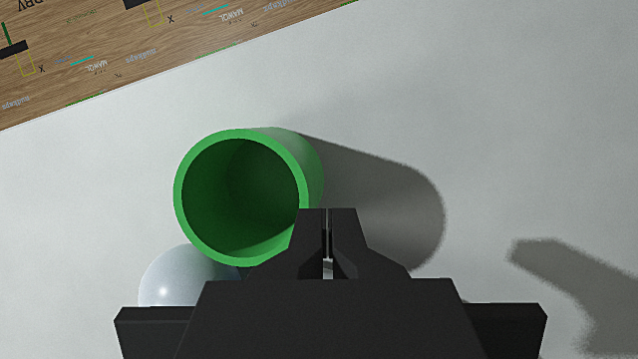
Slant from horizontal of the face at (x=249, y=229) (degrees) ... 90°
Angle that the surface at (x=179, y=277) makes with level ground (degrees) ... 38°
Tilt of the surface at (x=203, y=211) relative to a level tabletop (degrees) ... 90°
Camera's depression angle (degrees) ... 80°
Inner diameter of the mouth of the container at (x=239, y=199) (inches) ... 2 inches
